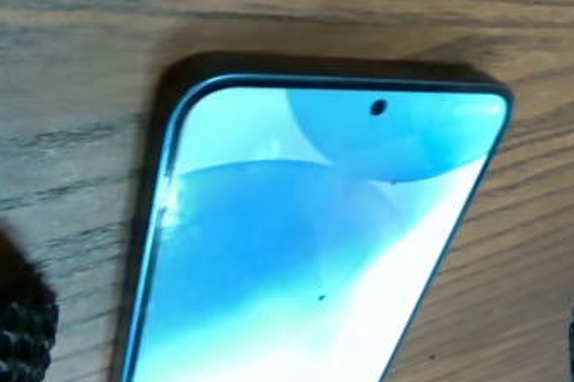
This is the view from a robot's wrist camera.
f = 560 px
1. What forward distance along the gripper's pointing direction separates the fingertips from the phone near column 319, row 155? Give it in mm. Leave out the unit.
16
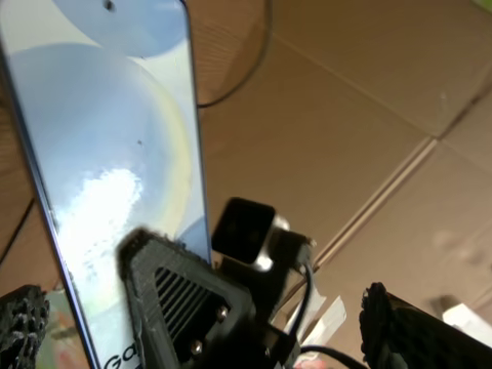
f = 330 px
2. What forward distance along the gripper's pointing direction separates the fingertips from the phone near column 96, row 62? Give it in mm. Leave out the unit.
41
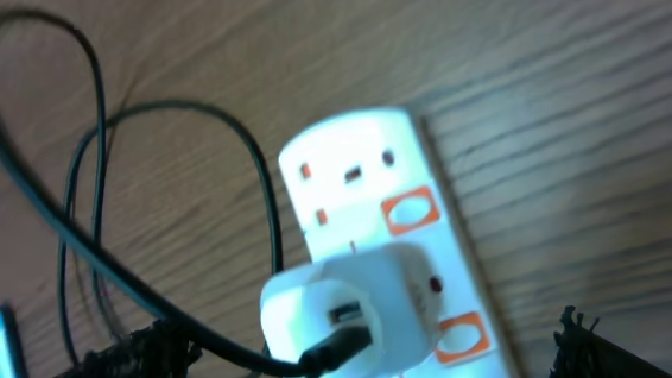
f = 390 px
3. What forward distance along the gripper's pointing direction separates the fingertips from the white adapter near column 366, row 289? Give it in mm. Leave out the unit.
35
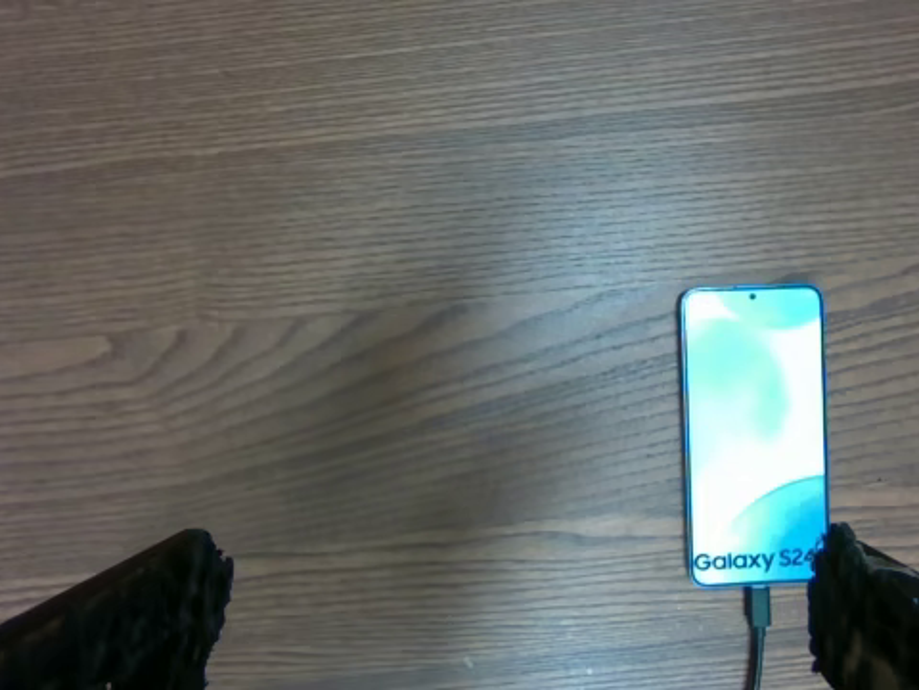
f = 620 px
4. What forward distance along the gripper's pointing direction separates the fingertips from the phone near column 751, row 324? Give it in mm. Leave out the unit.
226
